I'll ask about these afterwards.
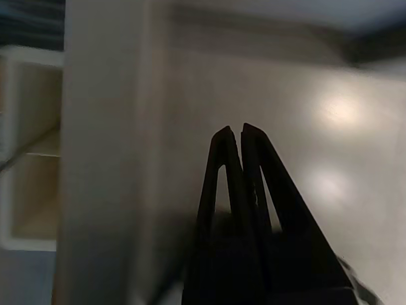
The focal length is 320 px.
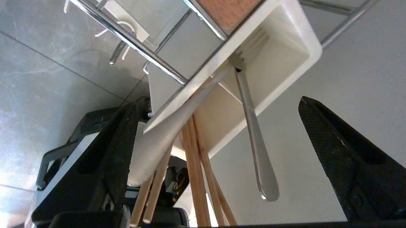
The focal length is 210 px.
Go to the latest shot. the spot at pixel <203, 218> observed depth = 17.1 cm
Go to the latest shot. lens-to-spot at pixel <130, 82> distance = 75.8 cm
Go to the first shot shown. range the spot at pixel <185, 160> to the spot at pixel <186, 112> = 13.1 cm
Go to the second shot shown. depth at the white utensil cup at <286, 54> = 21.7 cm
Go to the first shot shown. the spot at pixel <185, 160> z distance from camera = 87.9 cm
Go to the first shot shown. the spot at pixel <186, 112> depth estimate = 85.9 cm
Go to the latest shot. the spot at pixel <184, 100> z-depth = 17.9 cm
